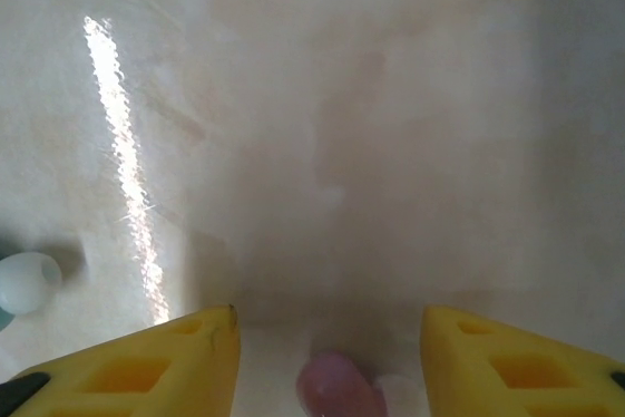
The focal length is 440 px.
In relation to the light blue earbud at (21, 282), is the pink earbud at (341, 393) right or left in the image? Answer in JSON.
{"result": "right"}

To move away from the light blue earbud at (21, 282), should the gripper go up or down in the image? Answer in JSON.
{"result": "down"}

